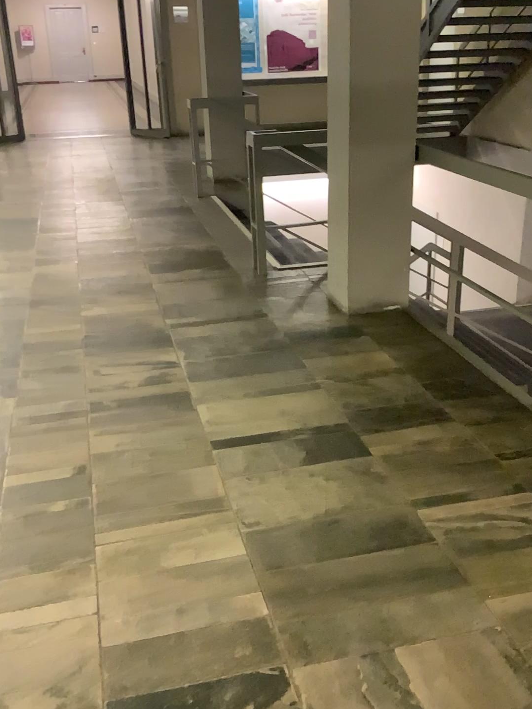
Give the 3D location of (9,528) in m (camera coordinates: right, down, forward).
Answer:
(-0.83, 0.57, 2.58)

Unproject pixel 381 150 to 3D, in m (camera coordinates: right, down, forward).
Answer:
(0.61, -1.08, 4.19)

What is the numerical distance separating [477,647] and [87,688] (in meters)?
0.98

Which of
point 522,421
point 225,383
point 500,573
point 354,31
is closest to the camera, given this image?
point 500,573

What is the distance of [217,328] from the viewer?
430 centimetres

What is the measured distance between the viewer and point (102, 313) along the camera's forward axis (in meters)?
4.56

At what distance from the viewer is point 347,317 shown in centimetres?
441

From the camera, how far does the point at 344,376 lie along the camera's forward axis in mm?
3652

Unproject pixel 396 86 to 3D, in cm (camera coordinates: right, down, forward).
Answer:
(67, -138, 409)

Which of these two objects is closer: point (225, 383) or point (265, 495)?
point (265, 495)

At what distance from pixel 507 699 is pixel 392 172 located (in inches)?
119

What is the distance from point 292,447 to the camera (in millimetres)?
3034

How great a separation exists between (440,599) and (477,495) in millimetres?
587

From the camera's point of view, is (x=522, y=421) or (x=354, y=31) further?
(x=354, y=31)

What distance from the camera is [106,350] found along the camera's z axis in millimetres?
4024

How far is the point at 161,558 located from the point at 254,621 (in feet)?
1.38

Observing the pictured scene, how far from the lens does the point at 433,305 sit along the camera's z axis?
4.26 m

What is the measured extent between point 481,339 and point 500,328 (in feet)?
0.34

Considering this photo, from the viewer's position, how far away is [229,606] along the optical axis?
2181 mm

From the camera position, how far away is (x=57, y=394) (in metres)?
3.54

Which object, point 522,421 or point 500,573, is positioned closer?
point 500,573

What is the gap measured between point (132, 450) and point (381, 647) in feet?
4.51

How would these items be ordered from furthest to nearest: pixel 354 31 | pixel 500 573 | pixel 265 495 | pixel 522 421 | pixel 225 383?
1. pixel 354 31
2. pixel 225 383
3. pixel 522 421
4. pixel 265 495
5. pixel 500 573
